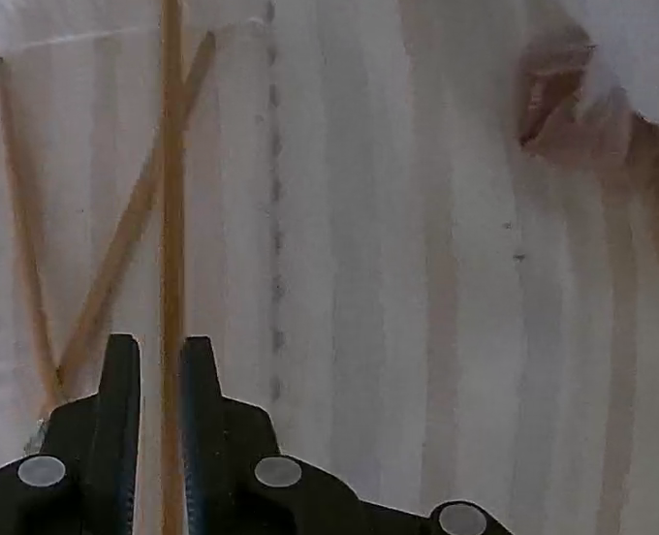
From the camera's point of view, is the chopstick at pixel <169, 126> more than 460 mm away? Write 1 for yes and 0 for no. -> 0
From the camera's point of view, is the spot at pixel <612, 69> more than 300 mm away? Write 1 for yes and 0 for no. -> 0
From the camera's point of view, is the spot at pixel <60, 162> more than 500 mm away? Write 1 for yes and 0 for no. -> 0
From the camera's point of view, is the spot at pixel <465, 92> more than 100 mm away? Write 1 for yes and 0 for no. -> 1
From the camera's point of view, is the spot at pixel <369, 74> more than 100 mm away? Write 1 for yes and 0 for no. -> 1
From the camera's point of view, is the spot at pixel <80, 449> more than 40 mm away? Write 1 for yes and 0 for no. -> 1
